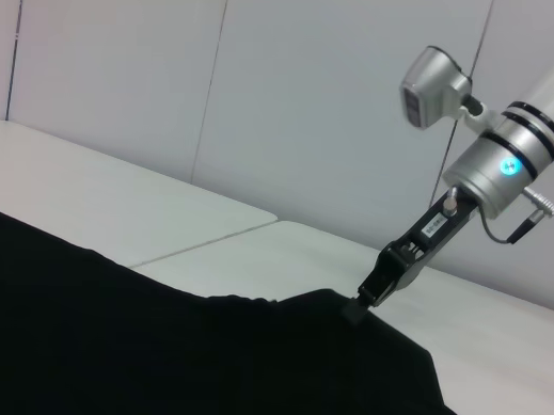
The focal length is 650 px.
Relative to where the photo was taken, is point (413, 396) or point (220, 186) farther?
point (220, 186)

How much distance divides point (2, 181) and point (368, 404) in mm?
534

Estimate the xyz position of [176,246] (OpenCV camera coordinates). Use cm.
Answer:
(-11.0, 4.3, 70.5)

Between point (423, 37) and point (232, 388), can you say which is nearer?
point (232, 388)

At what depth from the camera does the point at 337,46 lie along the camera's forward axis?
2.886 ft

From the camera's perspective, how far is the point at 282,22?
906 mm

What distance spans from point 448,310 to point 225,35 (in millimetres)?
497

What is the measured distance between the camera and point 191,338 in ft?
1.638

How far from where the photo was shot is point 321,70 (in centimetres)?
89.2

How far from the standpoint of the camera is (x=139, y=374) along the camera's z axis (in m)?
0.435

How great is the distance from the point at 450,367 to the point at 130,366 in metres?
0.287

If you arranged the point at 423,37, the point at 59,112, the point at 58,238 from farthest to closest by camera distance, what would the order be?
the point at 59,112 → the point at 423,37 → the point at 58,238

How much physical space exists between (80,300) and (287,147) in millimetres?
467

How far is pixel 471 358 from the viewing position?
607 mm

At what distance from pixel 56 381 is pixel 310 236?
50.8cm

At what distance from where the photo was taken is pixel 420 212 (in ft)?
2.836

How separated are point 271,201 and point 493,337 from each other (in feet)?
1.252

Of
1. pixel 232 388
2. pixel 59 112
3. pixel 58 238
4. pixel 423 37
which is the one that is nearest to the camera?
pixel 232 388

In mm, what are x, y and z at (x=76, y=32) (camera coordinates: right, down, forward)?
(-318, -278, 1027)

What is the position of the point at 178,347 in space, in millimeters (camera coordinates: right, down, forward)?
(-73, 105, 482)

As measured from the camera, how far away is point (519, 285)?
0.836 meters

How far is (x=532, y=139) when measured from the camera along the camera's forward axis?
53.5cm
